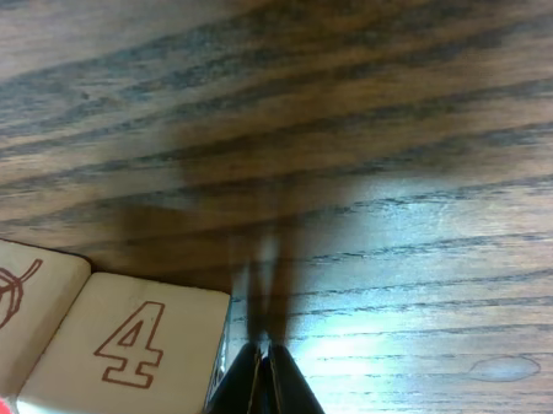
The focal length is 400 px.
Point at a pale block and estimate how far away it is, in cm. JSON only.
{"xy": [116, 386], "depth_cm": 6.9}
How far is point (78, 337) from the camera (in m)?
0.075
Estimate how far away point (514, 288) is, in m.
0.077
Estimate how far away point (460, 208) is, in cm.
6.7
